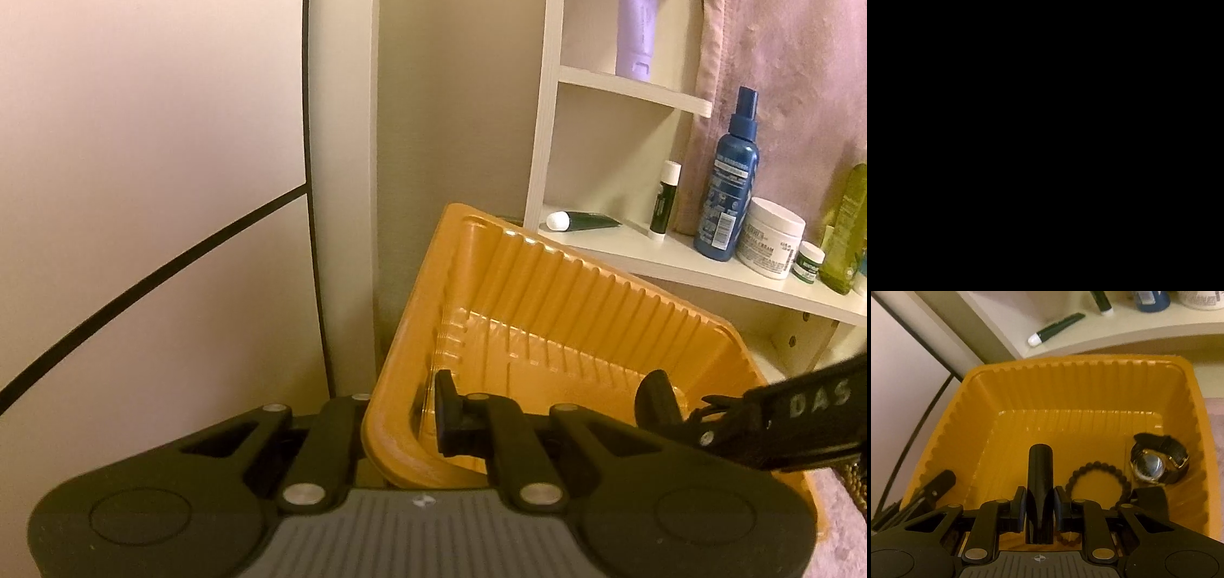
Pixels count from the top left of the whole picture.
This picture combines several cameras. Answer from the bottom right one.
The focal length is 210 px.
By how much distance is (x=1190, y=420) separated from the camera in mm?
160

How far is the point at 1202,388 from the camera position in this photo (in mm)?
213

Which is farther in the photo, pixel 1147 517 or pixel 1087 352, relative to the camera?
pixel 1087 352

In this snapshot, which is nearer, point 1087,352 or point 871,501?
point 1087,352

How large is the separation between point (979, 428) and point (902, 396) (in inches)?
7.68

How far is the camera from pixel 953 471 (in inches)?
9.04

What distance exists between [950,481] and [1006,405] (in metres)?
0.127

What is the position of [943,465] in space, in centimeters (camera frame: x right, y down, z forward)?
(-11.4, 3.4, 21.7)

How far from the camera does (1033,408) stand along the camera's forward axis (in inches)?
11.04

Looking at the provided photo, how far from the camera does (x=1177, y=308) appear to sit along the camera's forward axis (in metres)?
0.168

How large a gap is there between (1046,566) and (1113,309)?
0.890 feet

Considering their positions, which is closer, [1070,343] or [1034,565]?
[1034,565]

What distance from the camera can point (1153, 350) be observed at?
0.280 m

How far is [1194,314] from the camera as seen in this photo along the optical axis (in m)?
0.152

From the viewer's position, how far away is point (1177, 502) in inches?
6.12

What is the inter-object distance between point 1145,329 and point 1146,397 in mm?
75

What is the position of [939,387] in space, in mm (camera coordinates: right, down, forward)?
(-213, -94, 388)
